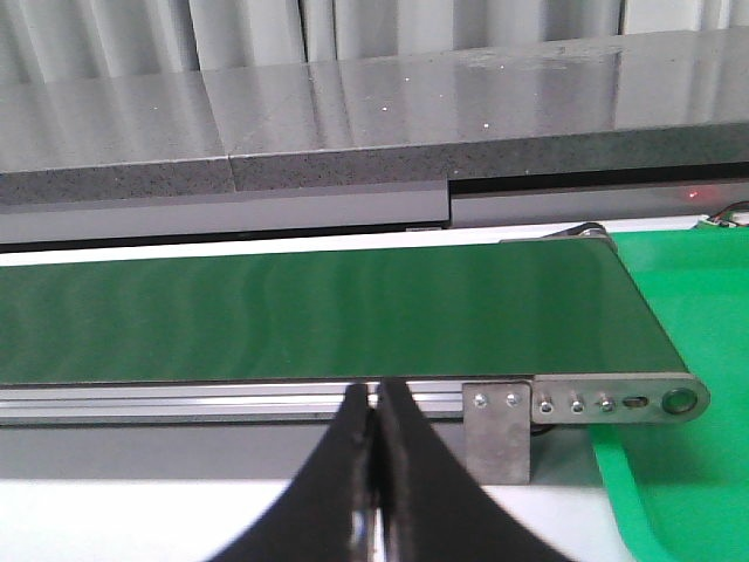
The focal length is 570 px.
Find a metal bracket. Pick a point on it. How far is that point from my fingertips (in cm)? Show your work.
Where the fingertips would meet: pixel (385, 425), depth ≈ 11.7 cm
Metal bracket: pixel (495, 406), depth ≈ 29.3 cm
Ahead = object depth − fingertip depth = 29.3 − 11.7 = 17.6 cm
Right of the fingertips ≈ 6.0 cm
Down from the fingertips ≈ 3.9 cm
Distance = √(ahead² + right² + down²) = √(17.6² + 6.0² + 3.9²) = 19.0 cm
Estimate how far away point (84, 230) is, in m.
0.649
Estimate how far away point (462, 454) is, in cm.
32.3
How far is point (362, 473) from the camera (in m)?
0.080
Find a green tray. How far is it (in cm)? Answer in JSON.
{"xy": [677, 479], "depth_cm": 30.6}
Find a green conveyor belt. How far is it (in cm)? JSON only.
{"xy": [544, 305], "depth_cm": 34.2}
